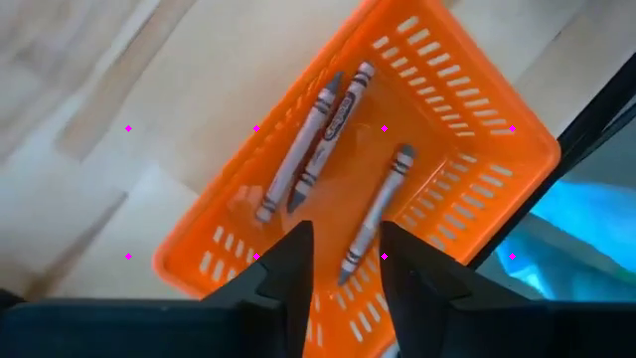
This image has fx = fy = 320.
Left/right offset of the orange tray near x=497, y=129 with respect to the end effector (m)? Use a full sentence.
The side-to-side move that centers the gripper on the orange tray near x=497, y=129 is 0.076 m right.
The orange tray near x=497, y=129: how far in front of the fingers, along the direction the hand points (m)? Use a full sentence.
The approach depth from the fingertips to the orange tray near x=497, y=129 is about 0.058 m.
